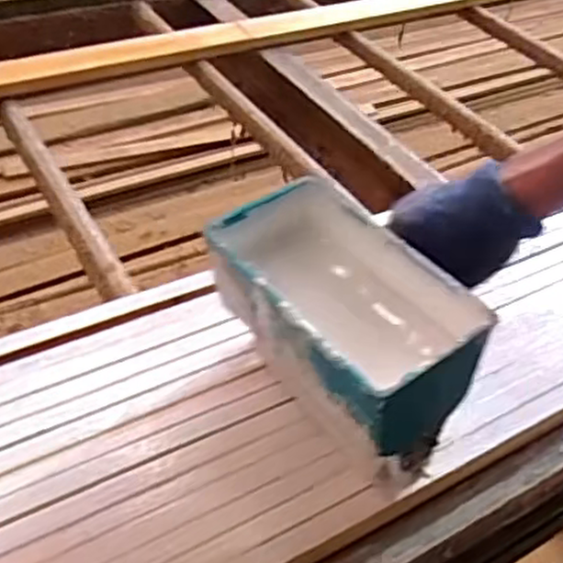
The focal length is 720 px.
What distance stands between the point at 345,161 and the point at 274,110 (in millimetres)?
168

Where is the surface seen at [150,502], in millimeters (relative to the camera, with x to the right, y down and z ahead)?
(-92, 154, 504)

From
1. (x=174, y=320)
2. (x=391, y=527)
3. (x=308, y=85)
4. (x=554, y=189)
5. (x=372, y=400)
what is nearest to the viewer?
(x=372, y=400)

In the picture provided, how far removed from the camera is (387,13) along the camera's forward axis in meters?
1.303

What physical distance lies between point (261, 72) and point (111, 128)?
128.5cm

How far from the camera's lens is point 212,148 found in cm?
231.7

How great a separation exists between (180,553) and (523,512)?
288mm

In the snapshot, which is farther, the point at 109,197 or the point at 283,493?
the point at 109,197

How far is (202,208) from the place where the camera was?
2122 millimetres

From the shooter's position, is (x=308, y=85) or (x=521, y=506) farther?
(x=308, y=85)

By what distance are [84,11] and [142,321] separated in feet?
2.737

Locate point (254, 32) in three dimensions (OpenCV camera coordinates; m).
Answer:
(-0.044, -0.408, 1.177)

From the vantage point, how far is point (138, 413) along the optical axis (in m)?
0.556

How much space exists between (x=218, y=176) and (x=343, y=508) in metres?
1.800

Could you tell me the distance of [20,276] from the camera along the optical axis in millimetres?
1866

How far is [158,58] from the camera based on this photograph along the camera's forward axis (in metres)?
1.110

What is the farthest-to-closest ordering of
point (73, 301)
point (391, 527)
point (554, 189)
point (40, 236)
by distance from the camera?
1. point (40, 236)
2. point (73, 301)
3. point (391, 527)
4. point (554, 189)

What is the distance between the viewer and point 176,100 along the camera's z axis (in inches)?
93.77

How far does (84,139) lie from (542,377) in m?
1.947

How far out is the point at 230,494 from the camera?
515 mm

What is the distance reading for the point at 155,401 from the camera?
0.567 meters

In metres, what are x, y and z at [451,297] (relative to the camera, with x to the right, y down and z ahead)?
(0.107, 0.010, 0.458)

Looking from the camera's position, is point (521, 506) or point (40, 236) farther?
point (40, 236)
